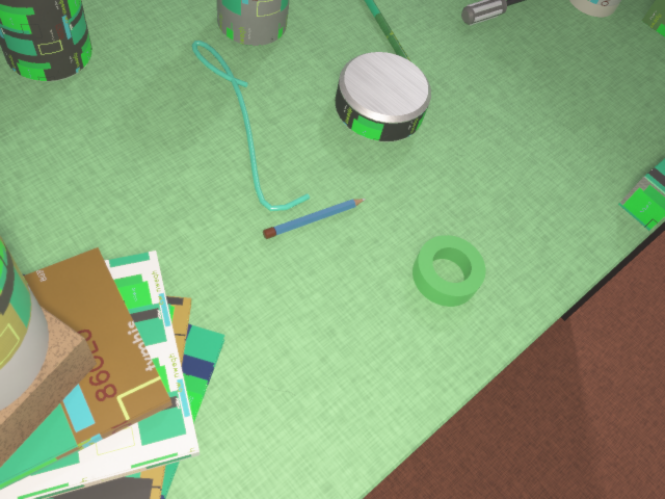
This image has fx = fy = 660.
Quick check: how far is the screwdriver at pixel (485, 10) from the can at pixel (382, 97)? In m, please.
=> 0.197 m.
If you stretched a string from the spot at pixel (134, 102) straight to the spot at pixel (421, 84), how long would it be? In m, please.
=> 0.257 m.
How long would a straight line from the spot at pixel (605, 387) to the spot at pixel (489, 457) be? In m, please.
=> 0.332 m.
